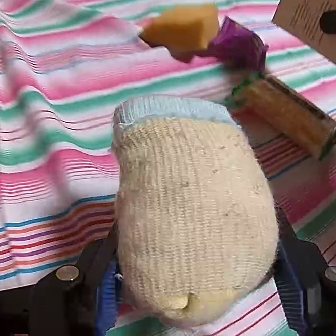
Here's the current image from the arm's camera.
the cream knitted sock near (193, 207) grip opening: 51 mm.
